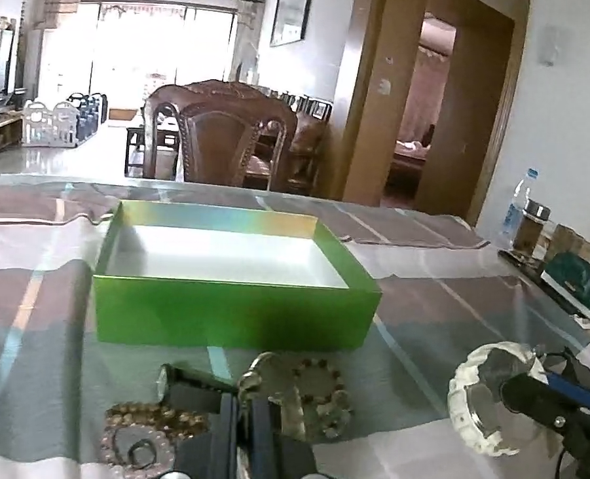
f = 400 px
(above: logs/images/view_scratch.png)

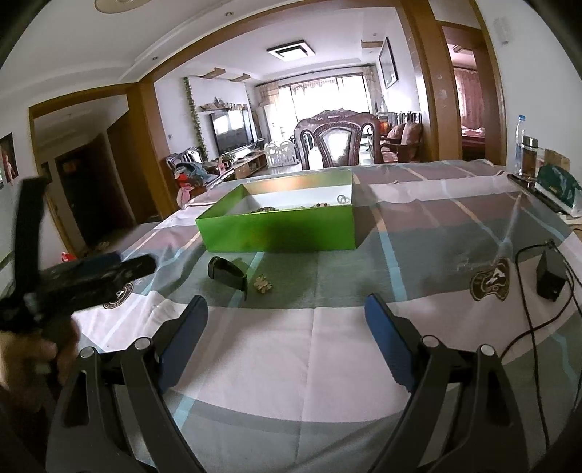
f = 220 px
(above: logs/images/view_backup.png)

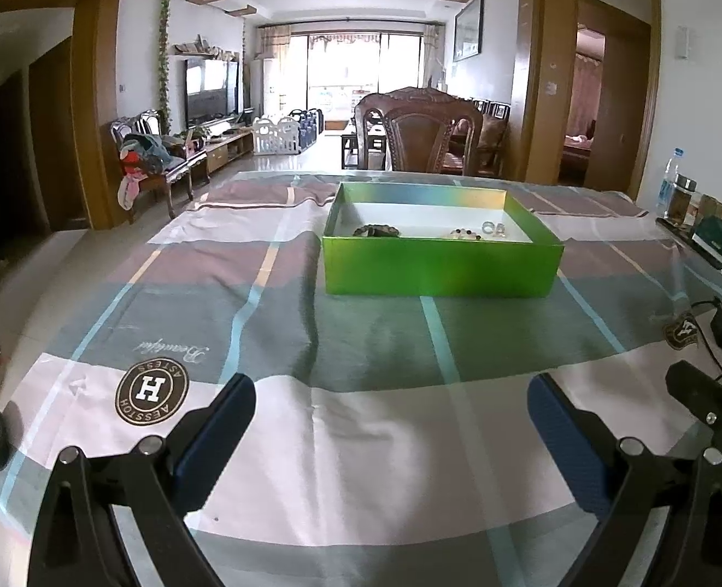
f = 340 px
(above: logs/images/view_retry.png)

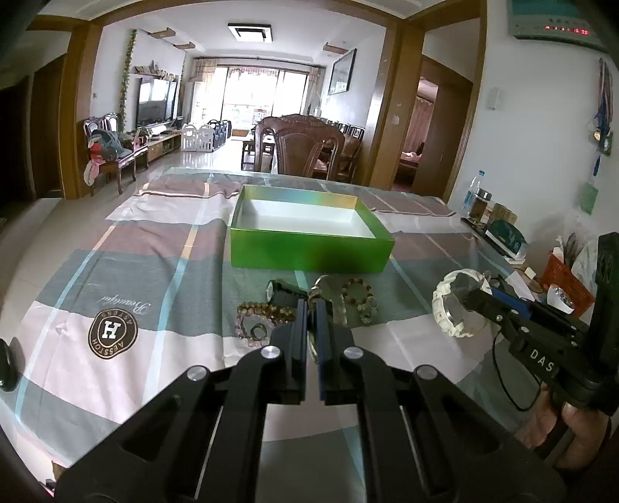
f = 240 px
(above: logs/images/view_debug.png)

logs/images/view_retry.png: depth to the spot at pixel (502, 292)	0.4m
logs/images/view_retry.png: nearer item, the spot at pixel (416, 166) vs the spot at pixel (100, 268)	the spot at pixel (416, 166)
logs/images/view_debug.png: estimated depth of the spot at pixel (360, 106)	2.8m
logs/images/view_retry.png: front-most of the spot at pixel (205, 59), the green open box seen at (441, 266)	the green open box seen at (441, 266)
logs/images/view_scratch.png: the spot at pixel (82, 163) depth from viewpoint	3.6m
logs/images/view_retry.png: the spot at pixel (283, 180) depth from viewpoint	0.8m
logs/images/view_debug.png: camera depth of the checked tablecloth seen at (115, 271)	0.3m
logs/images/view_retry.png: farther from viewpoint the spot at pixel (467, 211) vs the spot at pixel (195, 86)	the spot at pixel (195, 86)
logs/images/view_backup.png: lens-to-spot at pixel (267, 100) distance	5.3m
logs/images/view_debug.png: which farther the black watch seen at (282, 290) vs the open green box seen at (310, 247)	the open green box
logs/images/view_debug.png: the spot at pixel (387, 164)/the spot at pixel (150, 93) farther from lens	the spot at pixel (150, 93)
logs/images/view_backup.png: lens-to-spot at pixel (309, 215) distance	0.3m
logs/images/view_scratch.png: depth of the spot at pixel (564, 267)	0.7m
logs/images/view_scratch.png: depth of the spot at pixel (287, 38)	4.1m
